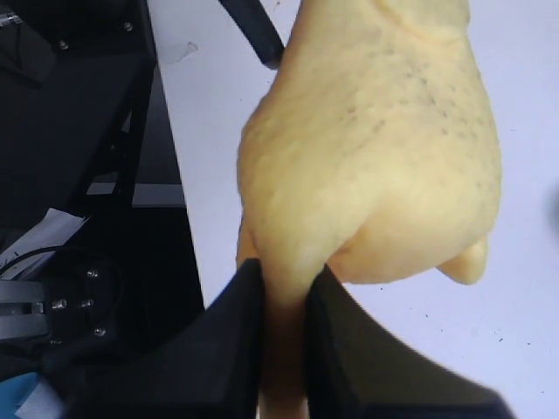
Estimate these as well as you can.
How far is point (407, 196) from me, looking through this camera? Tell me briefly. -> Point (407, 196) has a depth from the camera of 0.107 m.
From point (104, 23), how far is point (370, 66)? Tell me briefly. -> The real-world distance between point (104, 23) and point (370, 66) is approximately 0.418 m.
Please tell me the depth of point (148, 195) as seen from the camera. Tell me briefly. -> Seen from the camera, point (148, 195) lies at a depth of 0.692 m.
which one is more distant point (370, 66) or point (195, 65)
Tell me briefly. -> Between point (195, 65) and point (370, 66), the one that lies farther from the camera is point (195, 65).
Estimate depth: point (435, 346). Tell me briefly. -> The distance from the camera to point (435, 346) is 0.376 m.
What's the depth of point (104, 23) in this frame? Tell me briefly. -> The distance between the lens and point (104, 23) is 0.450 m.
